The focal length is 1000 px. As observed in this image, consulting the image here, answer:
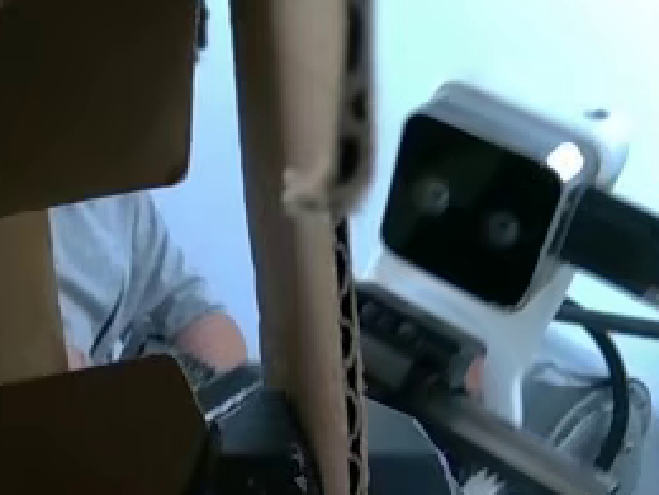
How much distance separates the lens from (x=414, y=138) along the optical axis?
0.23 metres

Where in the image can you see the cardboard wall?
[313, 247]

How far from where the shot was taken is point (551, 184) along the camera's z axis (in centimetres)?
21.1

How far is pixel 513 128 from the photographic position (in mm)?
219

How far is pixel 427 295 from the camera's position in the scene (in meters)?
0.24

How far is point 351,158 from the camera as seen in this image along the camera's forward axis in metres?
0.06

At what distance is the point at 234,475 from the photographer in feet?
0.24

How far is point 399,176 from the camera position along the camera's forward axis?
23.4 centimetres
